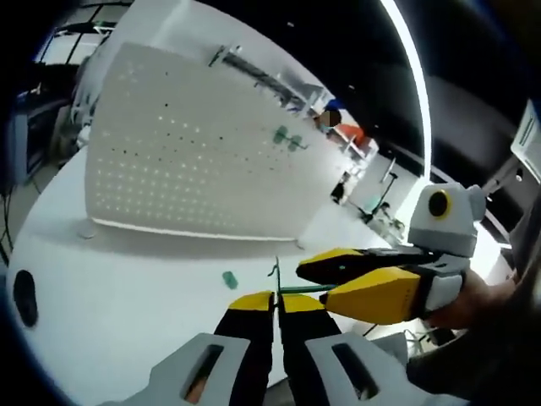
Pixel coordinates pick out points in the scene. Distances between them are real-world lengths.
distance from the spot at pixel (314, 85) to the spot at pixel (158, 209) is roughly 320.6 cm
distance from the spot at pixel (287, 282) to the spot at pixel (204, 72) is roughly 52.3 cm
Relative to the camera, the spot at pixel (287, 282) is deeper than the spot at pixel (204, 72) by 22.5 cm.
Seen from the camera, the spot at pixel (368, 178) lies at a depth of 472.7 cm.
